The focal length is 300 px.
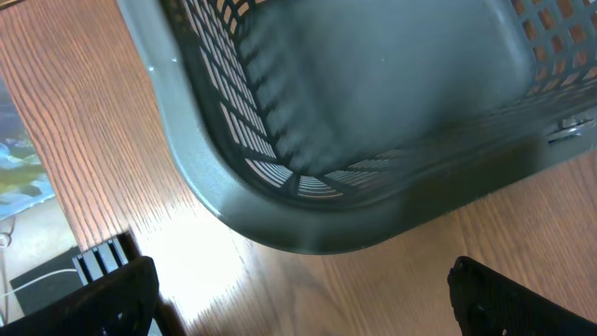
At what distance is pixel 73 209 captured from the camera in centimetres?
40.0

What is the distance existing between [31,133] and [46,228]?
927 millimetres

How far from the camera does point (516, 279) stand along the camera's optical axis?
0.412 meters

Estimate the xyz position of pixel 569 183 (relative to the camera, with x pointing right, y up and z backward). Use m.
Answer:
(0.383, -0.021, -0.427)

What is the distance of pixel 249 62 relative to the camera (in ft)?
1.295

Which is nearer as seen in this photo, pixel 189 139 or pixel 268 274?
pixel 189 139

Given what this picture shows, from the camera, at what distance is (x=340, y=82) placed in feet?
1.325

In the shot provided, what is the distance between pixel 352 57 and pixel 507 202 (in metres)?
0.297

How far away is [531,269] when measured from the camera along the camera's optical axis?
0.414 m

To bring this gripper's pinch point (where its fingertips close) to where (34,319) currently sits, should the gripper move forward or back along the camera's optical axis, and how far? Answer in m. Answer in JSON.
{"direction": "back", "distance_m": 0.036}

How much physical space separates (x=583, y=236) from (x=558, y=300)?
0.315 feet

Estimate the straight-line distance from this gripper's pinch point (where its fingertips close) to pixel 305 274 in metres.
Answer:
0.325

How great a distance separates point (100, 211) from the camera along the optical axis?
0.400 m

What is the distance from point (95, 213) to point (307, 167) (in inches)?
11.36

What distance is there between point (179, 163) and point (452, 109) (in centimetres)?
38.4

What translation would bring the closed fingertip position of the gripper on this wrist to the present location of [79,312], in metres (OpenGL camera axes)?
(-0.046, 0.003, 0.031)

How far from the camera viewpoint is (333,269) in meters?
0.404

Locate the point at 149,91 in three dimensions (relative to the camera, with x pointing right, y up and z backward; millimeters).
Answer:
(-209, 106, -416)

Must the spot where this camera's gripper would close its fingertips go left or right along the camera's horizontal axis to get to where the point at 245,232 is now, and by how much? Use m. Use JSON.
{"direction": "left", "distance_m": 0.024}

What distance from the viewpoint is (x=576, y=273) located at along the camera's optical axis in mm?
416

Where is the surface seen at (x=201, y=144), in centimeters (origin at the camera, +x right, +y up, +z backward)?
(-4.6, 1.1, -14.0)

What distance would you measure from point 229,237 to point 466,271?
0.352 metres

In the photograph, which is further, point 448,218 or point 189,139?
point 448,218

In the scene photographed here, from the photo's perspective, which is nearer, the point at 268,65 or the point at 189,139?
the point at 189,139

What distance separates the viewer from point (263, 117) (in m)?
0.393
